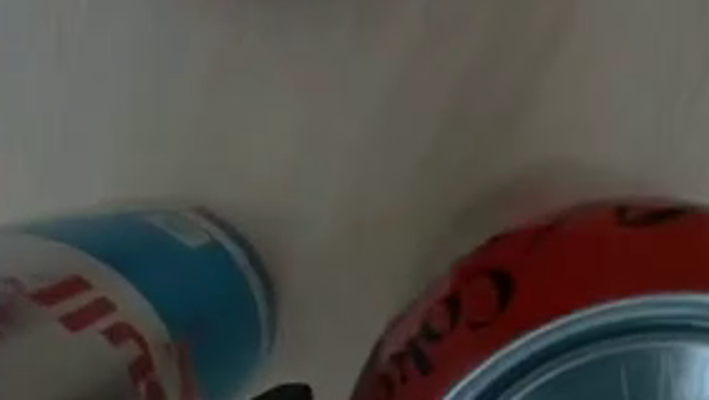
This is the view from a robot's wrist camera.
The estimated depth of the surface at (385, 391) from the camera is 75mm.
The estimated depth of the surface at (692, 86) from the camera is 173mm.
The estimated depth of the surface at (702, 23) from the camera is 171mm.
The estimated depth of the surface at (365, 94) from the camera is 184mm.
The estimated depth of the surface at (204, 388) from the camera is 150mm.
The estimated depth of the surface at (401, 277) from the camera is 186mm.
